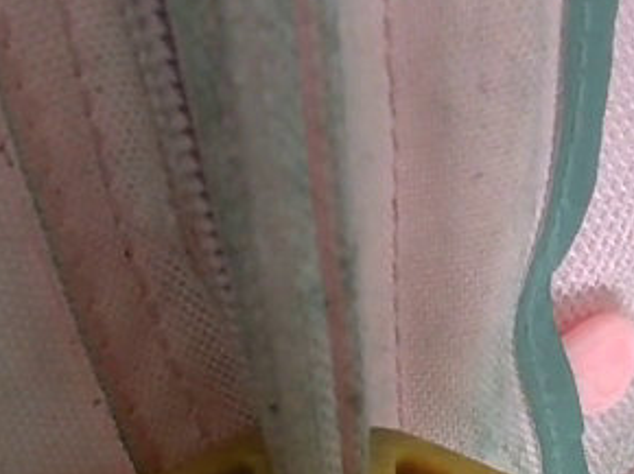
What's the camera's distance to pixel <291, 433>? [centimetres] A rough figure will do. Write numbers in words.
Answer:
Eight centimetres.
How far from the camera would you say pixel <241, 413> is? [centimetres] A rough figure will do. Write numbers in words.
Answer:
Nine centimetres.
Give the depth of pixel <106, 348> relative to the camera. [centimetres] A rough figure will do. Write numbers in words.
Answer:
Eight centimetres.
